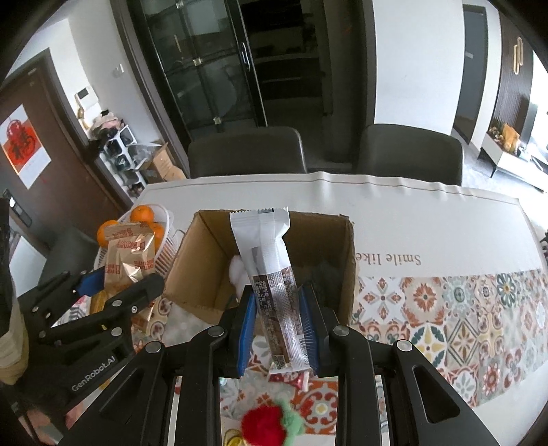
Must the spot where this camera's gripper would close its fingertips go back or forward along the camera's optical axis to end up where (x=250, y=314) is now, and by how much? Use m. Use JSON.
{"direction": "back", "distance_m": 0.034}

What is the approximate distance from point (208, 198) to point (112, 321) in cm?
51.9

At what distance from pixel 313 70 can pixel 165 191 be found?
2804 millimetres

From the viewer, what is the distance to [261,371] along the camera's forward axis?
29.9cm

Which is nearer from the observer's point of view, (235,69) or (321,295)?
(321,295)

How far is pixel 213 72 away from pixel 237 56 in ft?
0.668

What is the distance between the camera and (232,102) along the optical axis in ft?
4.087

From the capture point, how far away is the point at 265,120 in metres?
1.339

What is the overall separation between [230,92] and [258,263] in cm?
149.2

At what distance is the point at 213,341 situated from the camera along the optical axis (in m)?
0.070

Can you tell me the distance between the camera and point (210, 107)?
4.229 ft

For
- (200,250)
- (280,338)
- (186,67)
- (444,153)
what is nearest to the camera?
(280,338)

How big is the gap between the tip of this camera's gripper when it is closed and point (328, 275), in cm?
19.7

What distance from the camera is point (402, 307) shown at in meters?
0.317

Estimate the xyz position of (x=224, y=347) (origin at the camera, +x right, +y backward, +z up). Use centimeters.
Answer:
(-2.1, -7.3, -4.3)

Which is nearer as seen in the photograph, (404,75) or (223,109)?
(404,75)

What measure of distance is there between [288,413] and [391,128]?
0.693m

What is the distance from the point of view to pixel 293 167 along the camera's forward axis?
1.854 feet

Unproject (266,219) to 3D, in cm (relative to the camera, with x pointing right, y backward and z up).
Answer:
(-0.6, -11.4, 0.9)

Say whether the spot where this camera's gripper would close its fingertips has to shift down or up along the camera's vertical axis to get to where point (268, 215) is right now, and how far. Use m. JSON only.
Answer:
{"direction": "up", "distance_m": 0.048}

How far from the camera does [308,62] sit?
7.011 ft

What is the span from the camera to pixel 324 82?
1.150m

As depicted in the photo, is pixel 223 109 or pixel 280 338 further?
pixel 223 109

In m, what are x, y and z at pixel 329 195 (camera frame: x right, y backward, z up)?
(0.129, -0.501, 0.100)

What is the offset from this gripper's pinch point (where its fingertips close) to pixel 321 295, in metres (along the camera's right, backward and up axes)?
(0.064, -0.169, -0.050)

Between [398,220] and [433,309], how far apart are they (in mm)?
215

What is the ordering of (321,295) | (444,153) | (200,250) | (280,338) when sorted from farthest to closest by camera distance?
(444,153)
(200,250)
(321,295)
(280,338)
